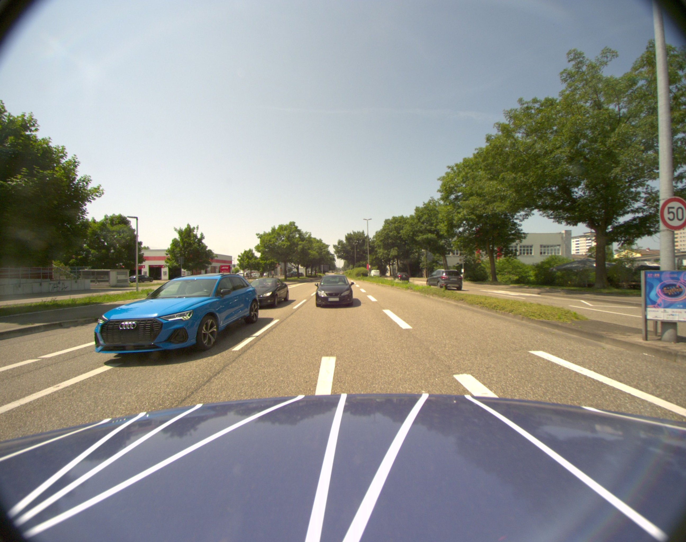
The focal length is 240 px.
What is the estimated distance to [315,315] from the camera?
9.53 m

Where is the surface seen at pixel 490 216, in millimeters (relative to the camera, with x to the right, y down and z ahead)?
(14427, -5689, 23802)

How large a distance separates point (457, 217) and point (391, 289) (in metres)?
11.4

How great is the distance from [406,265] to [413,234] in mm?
30552

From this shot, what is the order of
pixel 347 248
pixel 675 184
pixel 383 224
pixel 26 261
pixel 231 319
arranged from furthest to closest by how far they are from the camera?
1. pixel 347 248
2. pixel 383 224
3. pixel 675 184
4. pixel 26 261
5. pixel 231 319

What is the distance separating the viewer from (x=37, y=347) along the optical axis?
631cm

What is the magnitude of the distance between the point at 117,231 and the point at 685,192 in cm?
4834

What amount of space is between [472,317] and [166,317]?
8448 millimetres

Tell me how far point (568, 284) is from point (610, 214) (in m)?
10.4

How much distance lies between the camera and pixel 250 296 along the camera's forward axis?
7.50 m

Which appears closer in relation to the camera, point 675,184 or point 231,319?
point 231,319

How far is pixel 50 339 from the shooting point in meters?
7.17

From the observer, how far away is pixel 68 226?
1085 centimetres

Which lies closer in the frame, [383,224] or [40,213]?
[40,213]

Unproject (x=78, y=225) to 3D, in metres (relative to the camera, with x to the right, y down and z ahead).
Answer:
(-11.96, -2.17, 10.82)

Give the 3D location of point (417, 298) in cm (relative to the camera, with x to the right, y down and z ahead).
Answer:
(415, 143, 1369)

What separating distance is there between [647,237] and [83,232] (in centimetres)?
3385

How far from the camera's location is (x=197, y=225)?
1363 inches

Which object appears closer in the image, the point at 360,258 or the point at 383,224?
the point at 383,224

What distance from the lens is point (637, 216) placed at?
15499 mm

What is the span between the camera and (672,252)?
22.5 m

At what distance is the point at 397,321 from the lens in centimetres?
797

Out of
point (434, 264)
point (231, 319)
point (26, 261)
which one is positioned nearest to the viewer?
point (231, 319)
